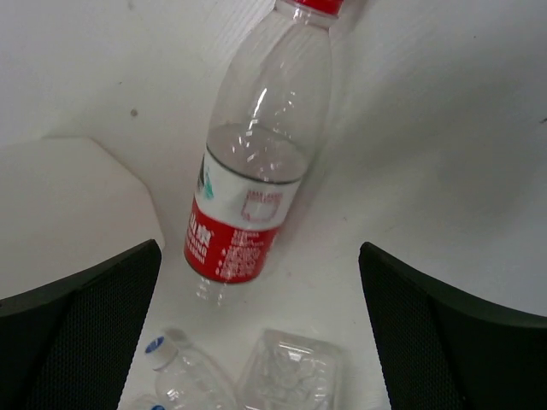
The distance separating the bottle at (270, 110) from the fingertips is 10.5 centimetres.
